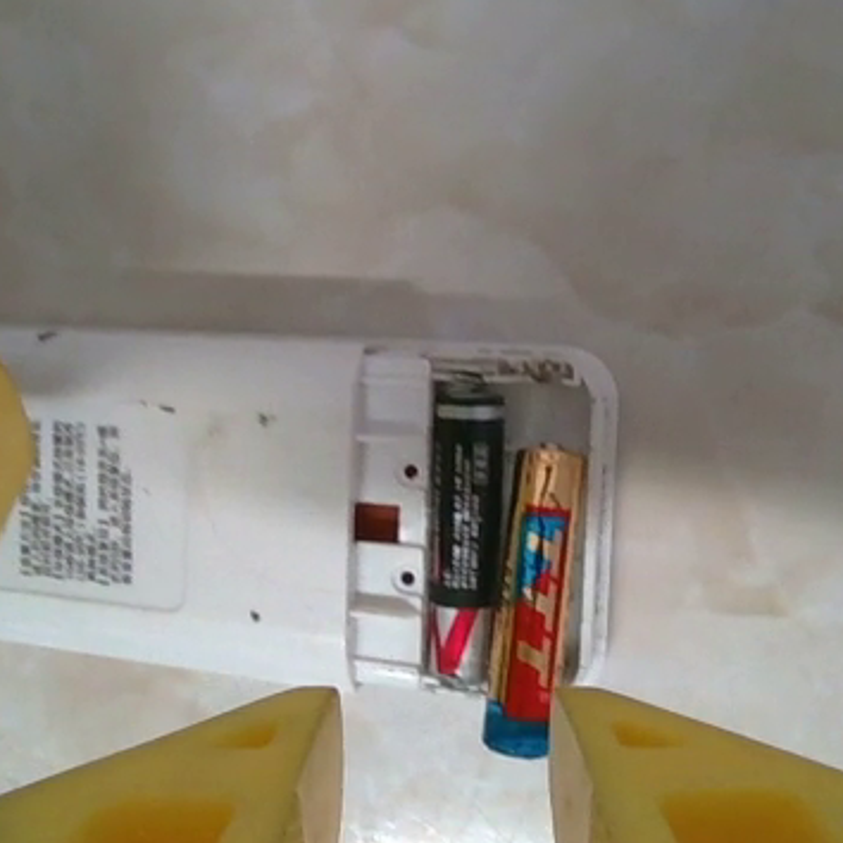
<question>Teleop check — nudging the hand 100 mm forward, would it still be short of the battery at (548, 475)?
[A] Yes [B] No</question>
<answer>[B]</answer>
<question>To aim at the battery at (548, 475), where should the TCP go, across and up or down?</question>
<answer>right: 15 mm and up: 2 mm</answer>
